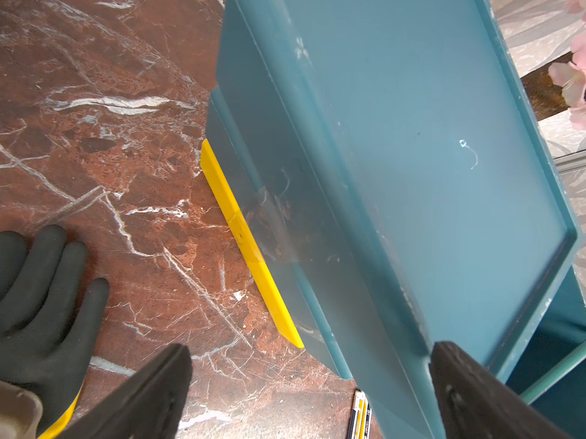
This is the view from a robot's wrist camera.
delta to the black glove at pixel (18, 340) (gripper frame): 21.8 centimetres left / 7.6 centimetres down / 6.5 centimetres forward.
